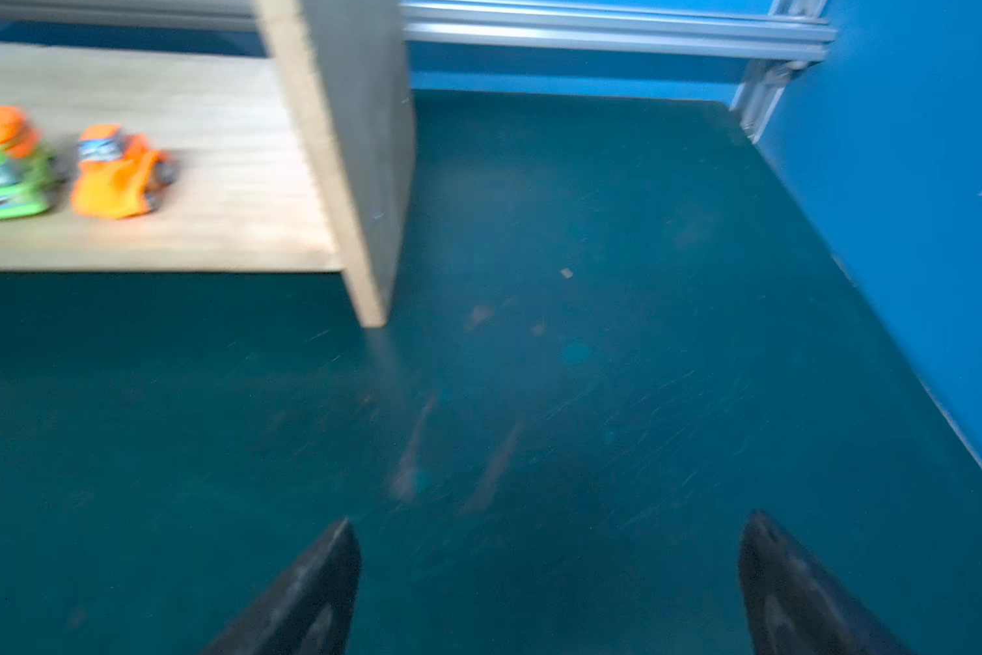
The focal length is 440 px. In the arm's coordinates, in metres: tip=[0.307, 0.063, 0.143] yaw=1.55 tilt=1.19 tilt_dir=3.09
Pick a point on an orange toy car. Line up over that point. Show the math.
Orange toy car: pixel (126, 170)
Spot straight below the gripper: (510, 621)
Offset right in the picture ≈ -0.213 m
Offset up in the picture ≈ 0.173 m
Picture right, in the arm's axes = (cos(yaw), sin(yaw)) = (cos(1.55), sin(1.55)) = (0.021, 1.000)
Picture up, in the arm's axes = (-sin(yaw), cos(yaw)) = (-1.000, 0.021)
Move = offset right * picture right + offset up * picture up = -0.213 * (0.021, 1.000) + 0.173 * (-1.000, 0.021) = (-0.177, -0.209) m
Goal = tip + move = (0.307, 0.063) + (-0.177, -0.209) = (0.130, -0.146) m
Distance to move = sqrt((-0.177)^2 + (-0.209)^2) = 0.274 m
Already lined up (within 0.02 m)? 0.274 >= 0.02, so no
